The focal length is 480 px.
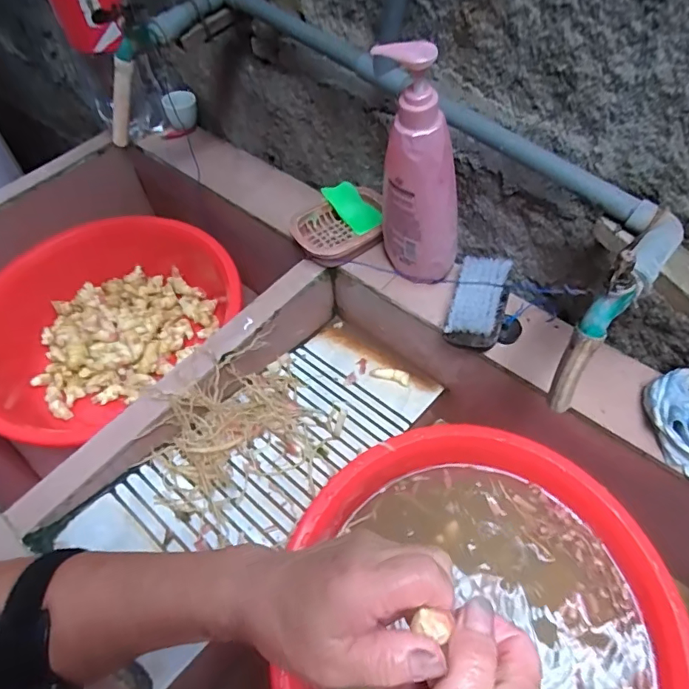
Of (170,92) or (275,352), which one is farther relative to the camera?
(170,92)

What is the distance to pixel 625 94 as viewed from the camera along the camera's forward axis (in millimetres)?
407

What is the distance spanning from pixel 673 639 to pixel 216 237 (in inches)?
31.27

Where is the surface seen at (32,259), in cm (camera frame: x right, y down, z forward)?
(-53.4, -14.6, 82.8)

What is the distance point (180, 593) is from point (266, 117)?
0.673 metres

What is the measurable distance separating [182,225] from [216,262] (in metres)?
0.084

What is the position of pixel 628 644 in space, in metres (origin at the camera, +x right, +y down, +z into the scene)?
(0.281, 0.297, 0.481)

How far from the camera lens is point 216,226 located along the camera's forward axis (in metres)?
0.807

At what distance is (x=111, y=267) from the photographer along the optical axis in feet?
2.914

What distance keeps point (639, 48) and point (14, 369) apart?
884mm

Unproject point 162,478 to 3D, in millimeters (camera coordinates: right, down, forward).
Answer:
(-201, 148, 535)

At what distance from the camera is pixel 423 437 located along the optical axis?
559 mm

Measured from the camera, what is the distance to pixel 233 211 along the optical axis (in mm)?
745

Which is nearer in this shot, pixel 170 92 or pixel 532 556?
pixel 532 556

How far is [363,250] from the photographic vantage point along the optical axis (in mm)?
640

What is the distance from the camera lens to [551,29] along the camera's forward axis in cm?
41.8

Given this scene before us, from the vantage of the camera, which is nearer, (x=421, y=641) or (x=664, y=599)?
(x=421, y=641)

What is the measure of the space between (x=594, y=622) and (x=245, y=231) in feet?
2.200

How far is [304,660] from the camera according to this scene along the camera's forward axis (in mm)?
232

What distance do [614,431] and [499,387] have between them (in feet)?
0.453

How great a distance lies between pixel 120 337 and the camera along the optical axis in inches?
31.83

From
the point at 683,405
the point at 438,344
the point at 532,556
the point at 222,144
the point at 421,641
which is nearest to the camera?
the point at 421,641

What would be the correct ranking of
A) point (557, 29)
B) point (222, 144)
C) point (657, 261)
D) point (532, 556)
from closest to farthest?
point (657, 261) < point (557, 29) < point (532, 556) < point (222, 144)
